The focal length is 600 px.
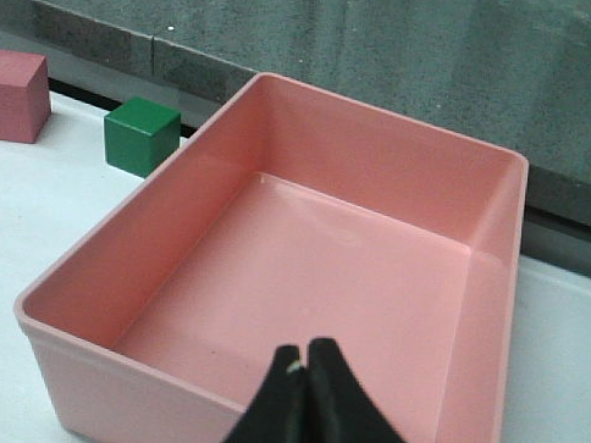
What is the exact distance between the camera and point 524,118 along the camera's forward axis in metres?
0.567

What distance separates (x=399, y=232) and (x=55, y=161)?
1.037 feet

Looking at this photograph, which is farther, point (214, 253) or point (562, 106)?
point (562, 106)

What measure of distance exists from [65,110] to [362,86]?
0.968 ft

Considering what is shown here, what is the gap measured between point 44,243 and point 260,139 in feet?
0.666

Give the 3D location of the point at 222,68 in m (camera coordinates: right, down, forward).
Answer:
(-0.065, -0.137, 0.542)

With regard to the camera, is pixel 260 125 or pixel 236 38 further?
pixel 236 38

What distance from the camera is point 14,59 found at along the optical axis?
1.811ft

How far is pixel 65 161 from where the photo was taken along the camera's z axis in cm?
54.6

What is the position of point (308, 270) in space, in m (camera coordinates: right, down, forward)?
(0.010, 0.040, 0.487)

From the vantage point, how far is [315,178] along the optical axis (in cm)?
56.2

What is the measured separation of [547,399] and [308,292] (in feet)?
0.623

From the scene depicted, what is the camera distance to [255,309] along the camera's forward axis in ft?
1.459

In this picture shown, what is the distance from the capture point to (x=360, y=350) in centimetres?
43.4

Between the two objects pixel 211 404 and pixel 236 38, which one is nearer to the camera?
pixel 211 404

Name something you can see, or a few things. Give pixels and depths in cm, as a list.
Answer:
- pink bin (111, 388): 29.9 cm

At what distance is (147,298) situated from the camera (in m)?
0.427

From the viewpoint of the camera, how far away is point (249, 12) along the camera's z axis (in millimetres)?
637
